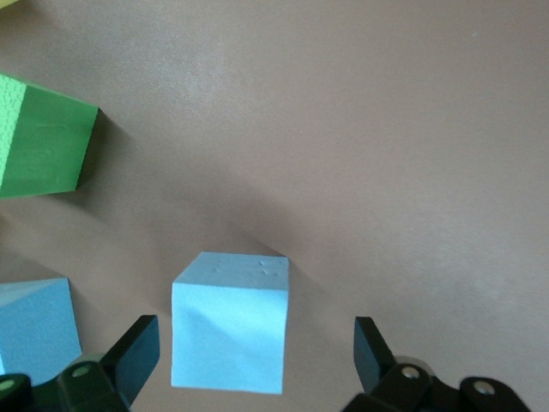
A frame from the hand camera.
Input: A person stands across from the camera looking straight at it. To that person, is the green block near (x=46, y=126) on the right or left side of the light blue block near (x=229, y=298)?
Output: right
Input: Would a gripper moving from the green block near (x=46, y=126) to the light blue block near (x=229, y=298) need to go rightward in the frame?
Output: yes
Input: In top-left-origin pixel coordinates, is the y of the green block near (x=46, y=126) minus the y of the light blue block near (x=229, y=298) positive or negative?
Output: negative
